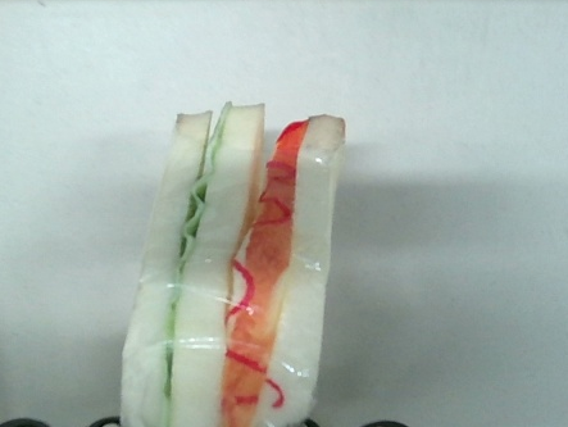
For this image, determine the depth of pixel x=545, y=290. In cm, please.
23.5 centimeters

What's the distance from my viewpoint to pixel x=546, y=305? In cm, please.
23.7 centimeters

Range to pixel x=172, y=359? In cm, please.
10.4 centimeters

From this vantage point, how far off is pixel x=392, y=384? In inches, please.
9.4 inches

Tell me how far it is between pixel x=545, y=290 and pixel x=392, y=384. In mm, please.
83 millimeters

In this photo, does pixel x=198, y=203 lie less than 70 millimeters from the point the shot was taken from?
no

